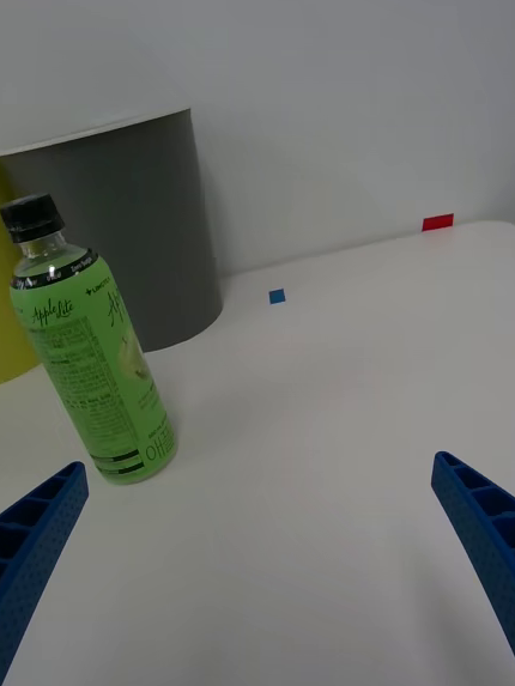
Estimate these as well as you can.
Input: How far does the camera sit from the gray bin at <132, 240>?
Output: About 17.8 in.
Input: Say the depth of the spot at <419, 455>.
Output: About 12.5 in.
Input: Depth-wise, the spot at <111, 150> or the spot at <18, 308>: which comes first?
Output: The spot at <18, 308>.
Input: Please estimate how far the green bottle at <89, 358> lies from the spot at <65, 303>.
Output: About 1.5 in.
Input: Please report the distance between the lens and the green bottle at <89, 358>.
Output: About 11.6 in.
